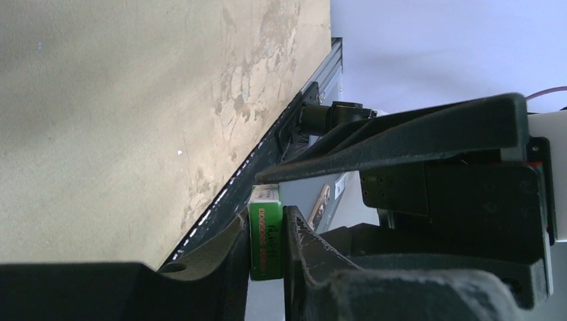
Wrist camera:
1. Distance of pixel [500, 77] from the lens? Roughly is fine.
0.65 m
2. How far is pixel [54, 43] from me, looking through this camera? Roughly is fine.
0.19 m
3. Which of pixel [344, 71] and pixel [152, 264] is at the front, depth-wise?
pixel [152, 264]
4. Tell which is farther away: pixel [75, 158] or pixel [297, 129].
pixel [297, 129]
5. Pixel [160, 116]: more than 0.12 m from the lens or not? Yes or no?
yes
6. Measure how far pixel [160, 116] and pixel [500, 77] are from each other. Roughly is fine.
0.73 m
